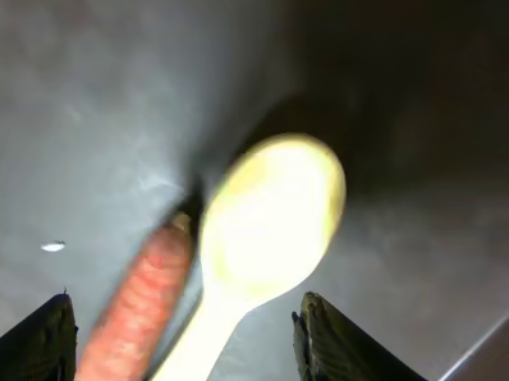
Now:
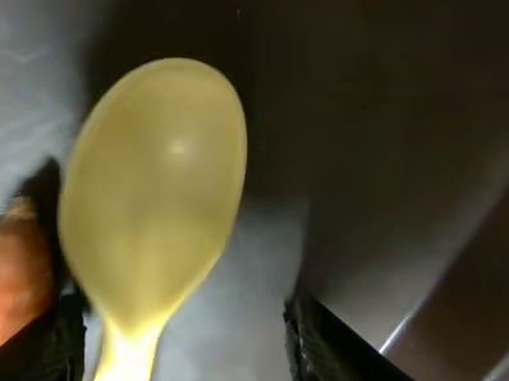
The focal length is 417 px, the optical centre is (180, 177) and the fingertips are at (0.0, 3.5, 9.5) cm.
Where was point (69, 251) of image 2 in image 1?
[203, 254]
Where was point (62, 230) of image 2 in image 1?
[201, 239]
